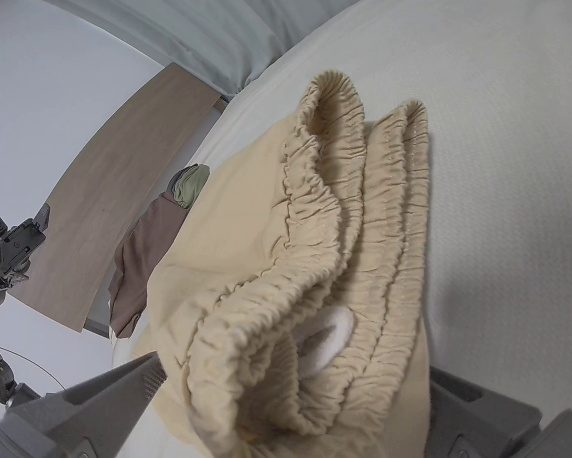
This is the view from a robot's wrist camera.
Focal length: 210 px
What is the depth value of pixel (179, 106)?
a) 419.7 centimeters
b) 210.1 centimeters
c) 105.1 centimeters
c
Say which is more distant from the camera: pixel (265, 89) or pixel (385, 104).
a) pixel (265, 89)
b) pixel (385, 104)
a
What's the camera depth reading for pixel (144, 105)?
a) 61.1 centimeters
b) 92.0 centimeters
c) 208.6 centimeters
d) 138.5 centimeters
b
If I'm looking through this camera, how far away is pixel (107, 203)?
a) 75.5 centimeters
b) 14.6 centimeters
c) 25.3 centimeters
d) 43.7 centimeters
a
